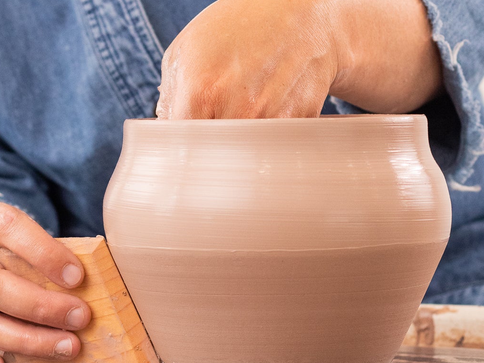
more distant of the pot rim at pixel 285,121 / pixel 468,212: pixel 468,212
depth to pixel 172,299: 744 millimetres
measured distance the angled wooden rib at pixel 105,328 to the pot rim at pixel 285,121: 183 millimetres
the angled wooden rib at pixel 105,328 camera range: 802 millimetres
deeper object, pixel 202,272 vs pixel 357,30: pixel 357,30
range the wet clay pot at pixel 278,243 to pixel 357,30: 212 millimetres
depth of the wet clay pot at pixel 278,243: 703 millimetres
